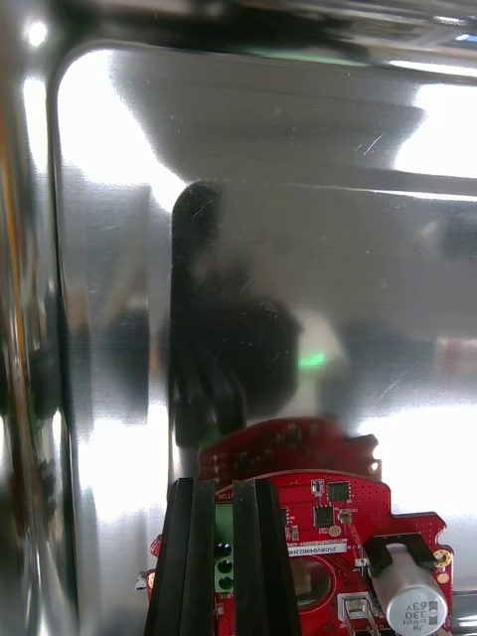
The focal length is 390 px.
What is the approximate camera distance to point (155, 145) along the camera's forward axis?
0.096m

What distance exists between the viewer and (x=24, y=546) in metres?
0.114

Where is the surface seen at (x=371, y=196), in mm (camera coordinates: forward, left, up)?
(105, -38, 30)

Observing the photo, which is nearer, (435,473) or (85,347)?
(85,347)

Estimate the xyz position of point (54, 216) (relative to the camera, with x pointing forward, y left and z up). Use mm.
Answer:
(98, 44, 23)

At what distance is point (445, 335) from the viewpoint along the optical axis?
11.9 cm

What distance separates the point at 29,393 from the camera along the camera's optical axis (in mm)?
107

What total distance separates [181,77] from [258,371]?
8.0 cm

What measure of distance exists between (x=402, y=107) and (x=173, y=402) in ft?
0.333

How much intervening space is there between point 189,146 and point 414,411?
0.106 meters

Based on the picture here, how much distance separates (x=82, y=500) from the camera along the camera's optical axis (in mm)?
121

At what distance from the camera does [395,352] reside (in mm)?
119

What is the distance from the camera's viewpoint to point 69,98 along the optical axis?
0.299ft

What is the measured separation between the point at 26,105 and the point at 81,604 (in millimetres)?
154

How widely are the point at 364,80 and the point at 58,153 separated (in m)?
0.078

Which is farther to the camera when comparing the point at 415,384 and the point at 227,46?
the point at 415,384

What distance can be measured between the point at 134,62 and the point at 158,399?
3.46 inches

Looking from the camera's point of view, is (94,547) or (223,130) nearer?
(223,130)

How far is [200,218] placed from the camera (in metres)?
0.102

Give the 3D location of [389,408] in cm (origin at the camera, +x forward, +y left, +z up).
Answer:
(12.4, -5.1, -3.2)

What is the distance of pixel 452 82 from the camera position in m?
0.099
